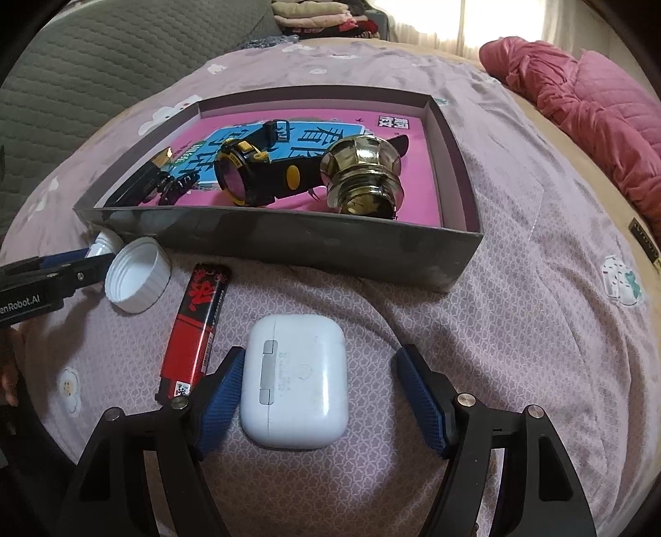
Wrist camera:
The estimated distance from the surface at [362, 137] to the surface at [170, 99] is 54.9cm.
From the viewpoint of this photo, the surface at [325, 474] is 7.9cm away.
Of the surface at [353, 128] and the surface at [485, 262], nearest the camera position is the surface at [485, 262].
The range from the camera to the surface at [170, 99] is 36.7cm.
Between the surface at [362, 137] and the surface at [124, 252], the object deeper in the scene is the surface at [124, 252].
